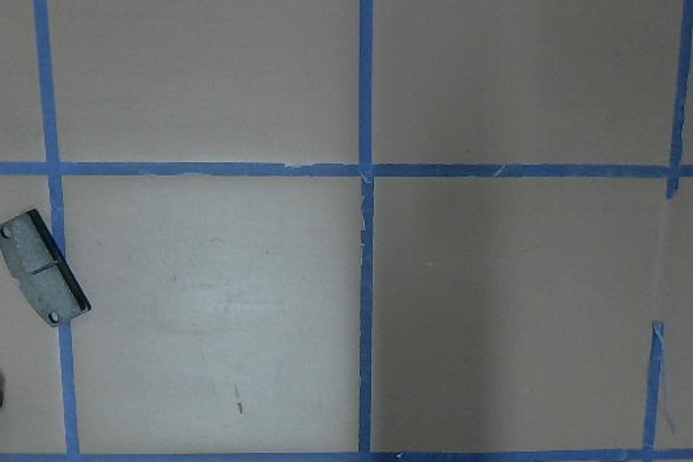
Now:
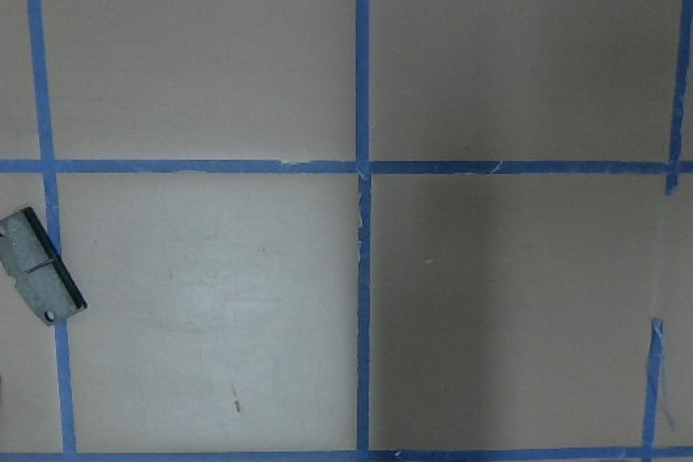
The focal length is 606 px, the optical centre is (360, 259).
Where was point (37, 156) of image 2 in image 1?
[42, 158]
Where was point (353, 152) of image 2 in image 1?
[356, 155]
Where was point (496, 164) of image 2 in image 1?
[497, 167]
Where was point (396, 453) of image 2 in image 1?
[398, 455]
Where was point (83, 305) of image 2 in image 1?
[87, 307]
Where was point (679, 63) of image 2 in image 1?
[680, 68]
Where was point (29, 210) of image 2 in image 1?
[34, 212]
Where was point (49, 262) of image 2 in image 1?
[53, 264]
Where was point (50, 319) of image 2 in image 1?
[54, 321]
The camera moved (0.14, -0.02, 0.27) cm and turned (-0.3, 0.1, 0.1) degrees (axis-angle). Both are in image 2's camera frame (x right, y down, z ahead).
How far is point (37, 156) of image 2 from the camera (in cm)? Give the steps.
In image 1: (42, 158)
Lens distortion: small
Without the rotation = (42, 158) rotated by (0.3, -0.1, -0.1) degrees = (40, 155)
Disparity in x = 40 - 37 = 3 px, too small to triangulate
Depth by eye ≈ 46.1 cm
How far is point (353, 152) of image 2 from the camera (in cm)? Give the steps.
In image 1: (356, 155)
Lens distortion: small
Without the rotation = (356, 155) rotated by (0.3, -0.1, -0.1) degrees = (355, 152)
Disparity in x = 355 - 353 = 2 px, too small to triangulate
Depth by eye ≈ 46.7 cm
